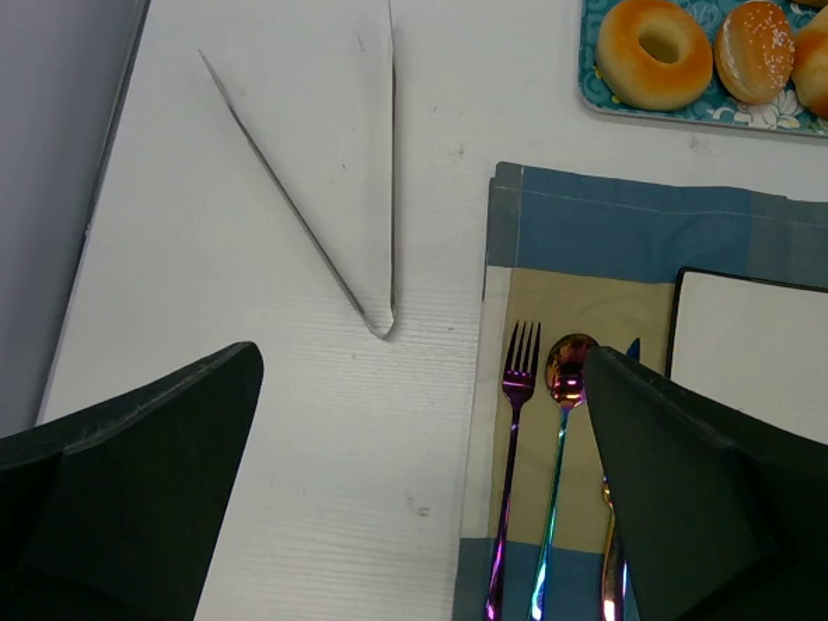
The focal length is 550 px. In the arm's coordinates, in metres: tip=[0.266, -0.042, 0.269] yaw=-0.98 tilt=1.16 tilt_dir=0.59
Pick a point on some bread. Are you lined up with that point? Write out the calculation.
Bread: at (652, 53)
Going straight down, the gripper lands at: (431, 412)
Offset right in the picture: about 0.171 m
Offset up in the picture: about 0.277 m
Picture right, in the arm's axes = (cos(yaw), sin(yaw)) = (cos(-0.98), sin(-0.98)) = (0.557, -0.830)
Picture up, in the arm's axes = (-sin(yaw), cos(yaw)) = (0.830, 0.557)
Move = offset right * picture right + offset up * picture up = 0.171 * (0.557, -0.830) + 0.277 * (0.830, 0.557) = (0.325, 0.012) m
Goal = tip + move = (0.266, -0.042) + (0.325, 0.012) = (0.591, -0.030) m
Distance to move = sqrt(0.325^2 + 0.012^2) = 0.325 m
Lined up (within 0.02 m)? 0.325 >= 0.02, so no
